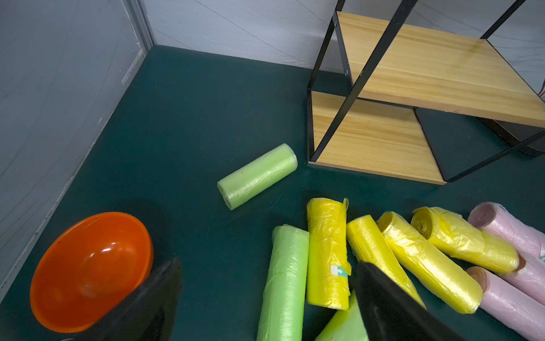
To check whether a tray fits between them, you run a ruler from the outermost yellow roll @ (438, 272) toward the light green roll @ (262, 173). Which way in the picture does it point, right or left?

left

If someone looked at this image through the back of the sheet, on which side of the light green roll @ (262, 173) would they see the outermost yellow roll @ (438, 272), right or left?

left

